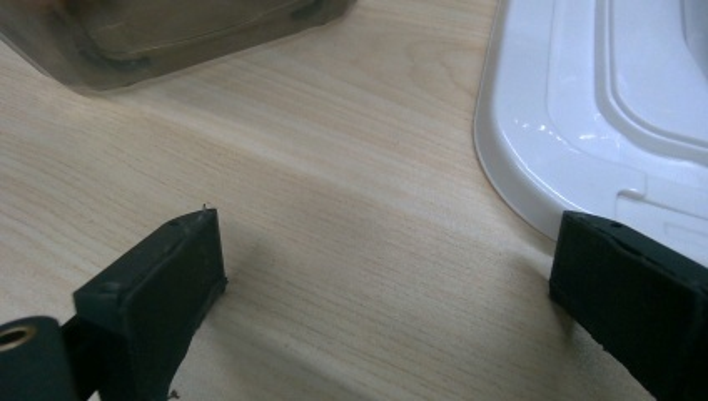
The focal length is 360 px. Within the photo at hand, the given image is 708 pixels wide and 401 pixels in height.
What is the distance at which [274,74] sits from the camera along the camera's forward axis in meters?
0.14

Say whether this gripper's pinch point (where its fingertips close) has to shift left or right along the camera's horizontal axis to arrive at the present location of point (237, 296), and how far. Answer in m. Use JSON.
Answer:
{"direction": "left", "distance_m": 0.040}

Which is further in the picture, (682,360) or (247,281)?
(247,281)

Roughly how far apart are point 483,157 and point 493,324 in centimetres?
5.1

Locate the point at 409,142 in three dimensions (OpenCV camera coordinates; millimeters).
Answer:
(19, -19, 121)

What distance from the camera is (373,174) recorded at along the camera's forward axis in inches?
4.54

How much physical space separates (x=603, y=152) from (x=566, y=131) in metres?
0.01

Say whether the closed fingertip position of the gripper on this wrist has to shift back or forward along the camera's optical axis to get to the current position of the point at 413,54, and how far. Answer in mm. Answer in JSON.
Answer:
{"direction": "forward", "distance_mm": 28}

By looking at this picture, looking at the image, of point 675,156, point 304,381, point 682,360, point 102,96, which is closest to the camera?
point 682,360

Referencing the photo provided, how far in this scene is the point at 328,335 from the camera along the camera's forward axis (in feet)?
0.30

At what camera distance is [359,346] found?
0.09 meters

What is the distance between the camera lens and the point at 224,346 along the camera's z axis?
0.301 feet

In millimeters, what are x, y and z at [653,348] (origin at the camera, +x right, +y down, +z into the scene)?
(51, 25, 61)

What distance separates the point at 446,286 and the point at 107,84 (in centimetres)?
13.7

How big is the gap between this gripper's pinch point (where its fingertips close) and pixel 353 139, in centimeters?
3.0

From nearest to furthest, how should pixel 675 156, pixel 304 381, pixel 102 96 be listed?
pixel 304 381
pixel 675 156
pixel 102 96

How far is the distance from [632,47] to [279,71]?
125 millimetres

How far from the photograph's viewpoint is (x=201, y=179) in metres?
0.12

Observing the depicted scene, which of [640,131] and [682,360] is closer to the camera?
[682,360]

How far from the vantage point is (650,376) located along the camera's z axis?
0.06m

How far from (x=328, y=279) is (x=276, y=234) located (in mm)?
20

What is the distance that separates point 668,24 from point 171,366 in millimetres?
186

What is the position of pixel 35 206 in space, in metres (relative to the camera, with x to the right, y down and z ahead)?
(-0.098, 0.002, 0.111)

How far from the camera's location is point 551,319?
0.09m

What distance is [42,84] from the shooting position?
134mm

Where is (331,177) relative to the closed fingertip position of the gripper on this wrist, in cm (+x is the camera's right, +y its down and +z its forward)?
(-1.6, -1.4, 0.2)
